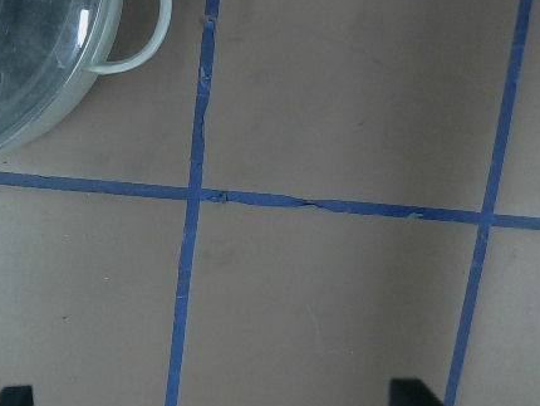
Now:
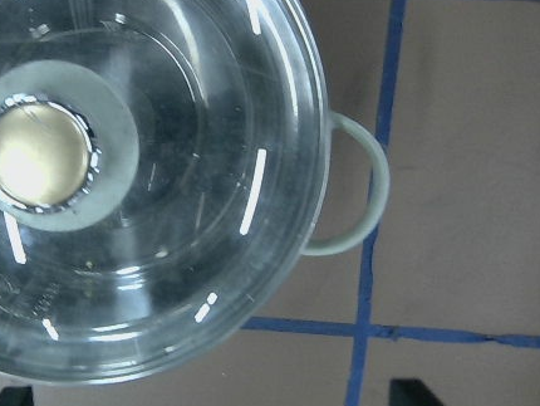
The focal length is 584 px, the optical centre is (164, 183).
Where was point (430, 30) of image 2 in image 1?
out of view
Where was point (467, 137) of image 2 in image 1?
[288, 13]
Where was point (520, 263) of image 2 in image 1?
[336, 133]
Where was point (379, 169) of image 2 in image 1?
out of view
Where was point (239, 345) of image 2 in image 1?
[81, 206]
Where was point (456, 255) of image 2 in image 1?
[279, 124]
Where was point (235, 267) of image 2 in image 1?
[34, 83]
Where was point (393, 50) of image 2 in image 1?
out of view
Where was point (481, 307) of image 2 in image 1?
[301, 174]
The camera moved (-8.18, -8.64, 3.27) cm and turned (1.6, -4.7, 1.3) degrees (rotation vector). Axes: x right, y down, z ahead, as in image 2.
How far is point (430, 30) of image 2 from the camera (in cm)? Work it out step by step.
Same point in image 1: out of view, so can't triangulate
Estimated depth ≈ 38.9 cm
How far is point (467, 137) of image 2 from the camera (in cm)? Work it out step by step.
Same point in image 1: (288, 13)
Lens distortion: small
Without the rotation = (288, 13) rotated by (-1.6, 4.7, -1.3) degrees = (334, 24)
Disparity in x = 334 - 467 = -133 px
Pixels from centre = 334 - 164 = 170 px
Depth = (focal length * move right - pixels from centre * move ahead) / disparity = (584 * (-8.18) - 170 * 3.27) / (-133) = (-4777.12 - 555.9) / (-133) = -5333.02 / (-133) = 40.1 cm
